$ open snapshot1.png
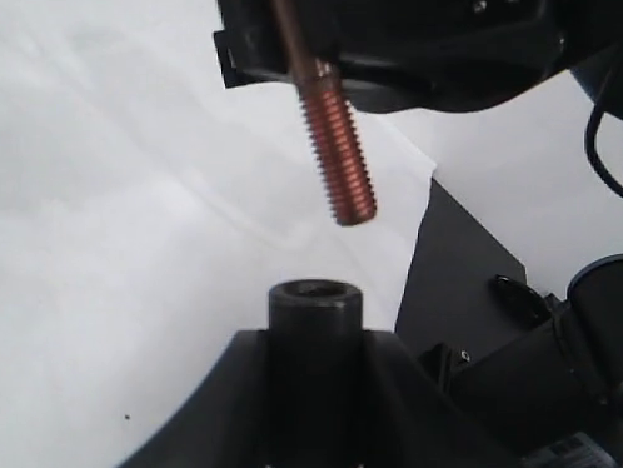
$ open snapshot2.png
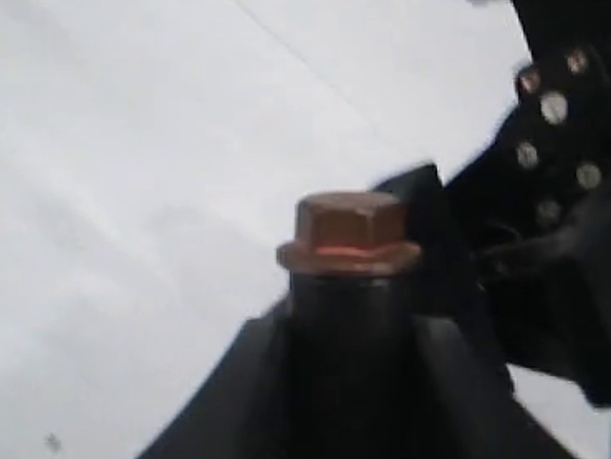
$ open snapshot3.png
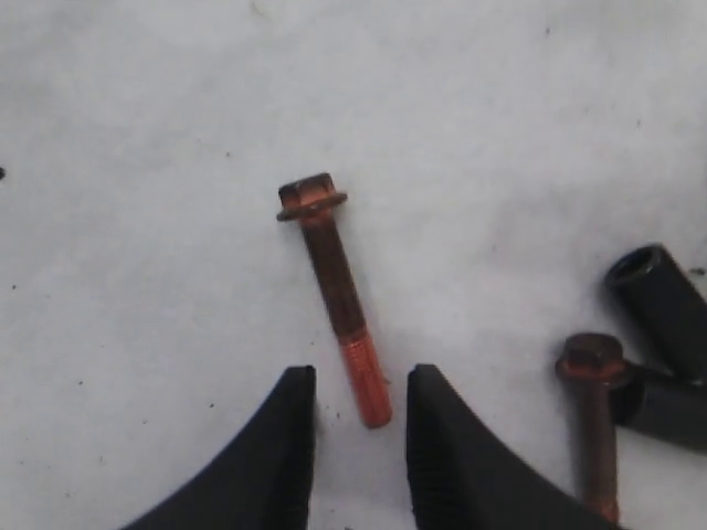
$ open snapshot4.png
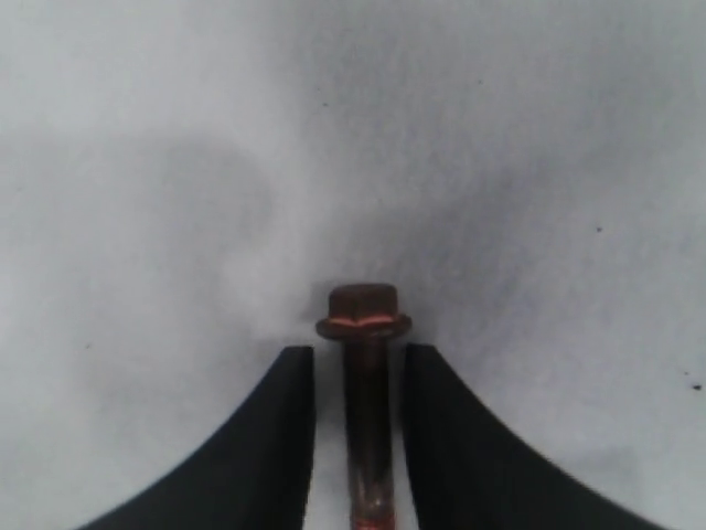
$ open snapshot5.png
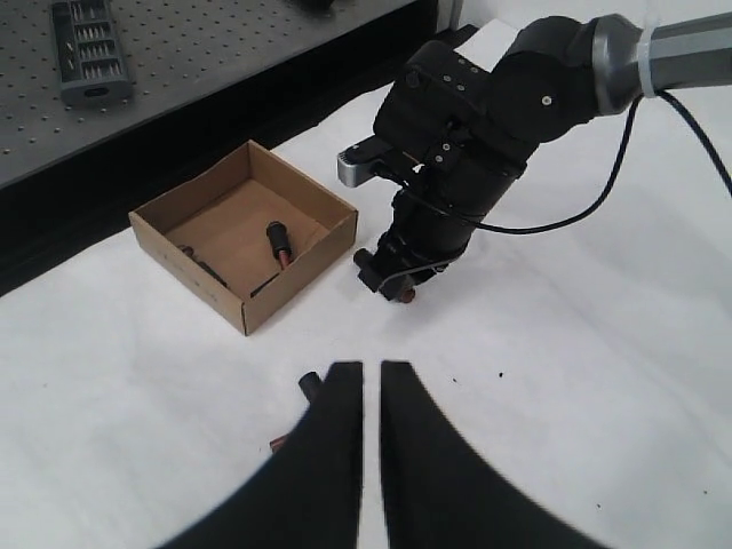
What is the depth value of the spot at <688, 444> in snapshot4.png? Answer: 4.5in
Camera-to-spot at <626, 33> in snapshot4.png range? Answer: 4.5in
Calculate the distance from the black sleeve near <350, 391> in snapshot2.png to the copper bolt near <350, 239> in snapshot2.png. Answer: 0.8in
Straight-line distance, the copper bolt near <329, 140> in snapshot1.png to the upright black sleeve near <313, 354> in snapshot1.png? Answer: 2.0in
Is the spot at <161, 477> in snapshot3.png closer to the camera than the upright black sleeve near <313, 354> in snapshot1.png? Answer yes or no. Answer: No
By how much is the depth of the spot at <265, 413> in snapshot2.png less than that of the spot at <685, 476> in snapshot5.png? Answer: 13.8in
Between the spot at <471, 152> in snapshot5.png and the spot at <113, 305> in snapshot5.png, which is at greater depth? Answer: The spot at <113, 305> in snapshot5.png
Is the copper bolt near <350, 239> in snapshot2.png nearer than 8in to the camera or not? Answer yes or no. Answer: Yes
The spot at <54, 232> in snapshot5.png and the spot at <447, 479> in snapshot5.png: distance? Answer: 22.6in
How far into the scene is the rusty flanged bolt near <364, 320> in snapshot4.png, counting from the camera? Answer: 4.1in
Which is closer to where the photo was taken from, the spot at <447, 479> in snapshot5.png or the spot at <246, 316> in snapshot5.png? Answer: The spot at <447, 479> in snapshot5.png
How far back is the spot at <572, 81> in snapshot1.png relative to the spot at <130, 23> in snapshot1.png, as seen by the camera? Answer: 6.2in
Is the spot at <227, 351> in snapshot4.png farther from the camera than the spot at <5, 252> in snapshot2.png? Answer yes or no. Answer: No
